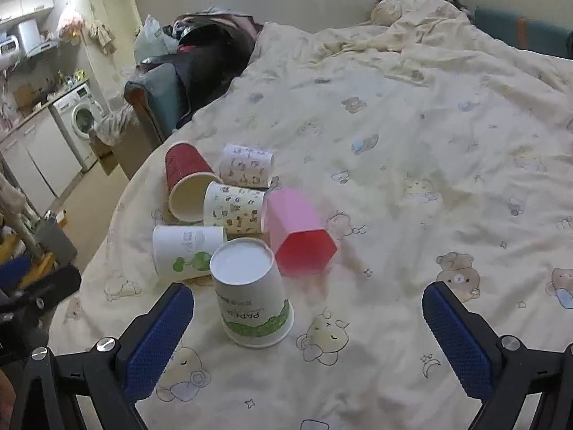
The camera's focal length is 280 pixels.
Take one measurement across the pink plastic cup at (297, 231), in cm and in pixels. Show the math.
Actual size: about 10.8 cm
Edges: (282, 189), (313, 273)
Size in pixels = sqrt((313 - 282)^2 + (273 - 189)^2) = 90 px
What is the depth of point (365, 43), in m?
1.026
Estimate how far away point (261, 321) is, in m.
0.216
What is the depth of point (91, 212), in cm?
153.0
